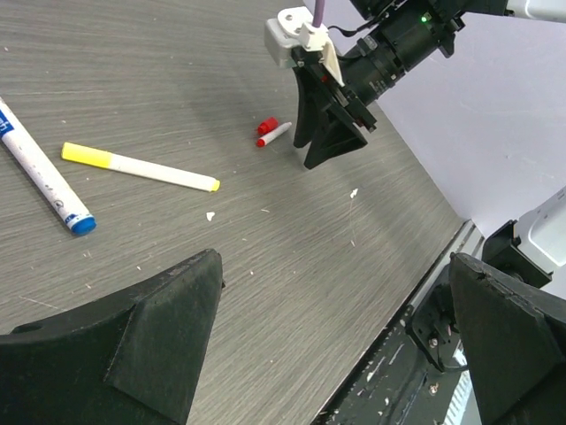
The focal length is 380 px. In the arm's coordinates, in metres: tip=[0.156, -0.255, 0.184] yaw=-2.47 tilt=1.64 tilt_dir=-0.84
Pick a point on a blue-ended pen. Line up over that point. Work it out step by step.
Blue-ended pen: pixel (35, 163)
Where the gripper would land: (158, 390)
Offset right in the picture: about -0.129 m
Offset up in the picture: about 0.108 m
Picture right, in the arm's axes = (cos(yaw), sin(yaw)) = (cos(-2.47), sin(-2.47)) = (-0.783, -0.622)
Picture up, in the arm's axes = (-sin(yaw), cos(yaw)) = (0.622, -0.783)
Move = offset right * picture right + offset up * picture up = -0.129 * (-0.783, -0.622) + 0.108 * (0.622, -0.783) = (0.168, -0.004) m
New position = tip + move = (0.156, -0.255) + (0.168, -0.004) = (0.324, -0.259) m
Length of the move = sqrt(0.168^2 + (-0.004)^2) = 0.168 m
Lined up before moving (within 0.02 m)? 0.168 >= 0.02, so no
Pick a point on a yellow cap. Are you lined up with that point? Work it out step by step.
Yellow cap: pixel (80, 154)
Where the gripper would land: (158, 390)
Offset right in the picture: about -0.113 m
Offset up in the picture: about 0.136 m
Picture right, in the arm's axes = (cos(yaw), sin(yaw)) = (cos(-2.47), sin(-2.47)) = (-0.783, -0.622)
Picture up, in the arm's axes = (-sin(yaw), cos(yaw)) = (0.622, -0.783)
Move = offset right * picture right + offset up * picture up = -0.113 * (-0.783, -0.622) + 0.136 * (0.622, -0.783) = (0.173, -0.036) m
New position = tip + move = (0.156, -0.255) + (0.173, -0.036) = (0.329, -0.291) m
Length of the move = sqrt(0.173^2 + (-0.036)^2) = 0.177 m
Lined up (within 0.02 m)? 0.177 >= 0.02, so no
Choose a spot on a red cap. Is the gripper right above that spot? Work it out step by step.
Red cap: pixel (270, 124)
Where the gripper would land: (158, 390)
Offset right in the picture: about 0.021 m
Offset up in the picture: about 0.309 m
Picture right, in the arm's axes = (cos(yaw), sin(yaw)) = (cos(-2.47), sin(-2.47)) = (-0.783, -0.622)
Picture up, in the arm's axes = (-sin(yaw), cos(yaw)) = (0.622, -0.783)
Move = offset right * picture right + offset up * picture up = 0.021 * (-0.783, -0.622) + 0.309 * (0.622, -0.783) = (0.176, -0.255) m
New position = tip + move = (0.156, -0.255) + (0.176, -0.255) = (0.332, -0.510) m
Length of the move = sqrt(0.176^2 + (-0.255)^2) = 0.310 m
Lined up (within 0.02 m)? 0.310 >= 0.02, so no
